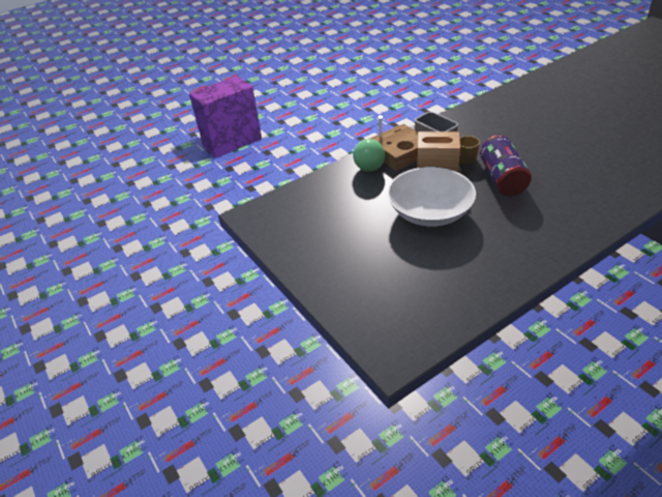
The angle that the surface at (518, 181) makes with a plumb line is 0°.
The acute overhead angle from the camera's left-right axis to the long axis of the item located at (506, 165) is 84°.
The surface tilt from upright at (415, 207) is 88°.
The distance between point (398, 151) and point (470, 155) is 14.6cm.
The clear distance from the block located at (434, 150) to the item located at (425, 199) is 2.7cm.
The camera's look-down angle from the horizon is 42°.
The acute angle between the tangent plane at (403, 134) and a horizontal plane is 1°.
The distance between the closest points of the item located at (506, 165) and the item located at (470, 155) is 0.8cm.
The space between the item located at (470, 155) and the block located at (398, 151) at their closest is 5.1cm.
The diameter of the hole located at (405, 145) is 3.7cm.
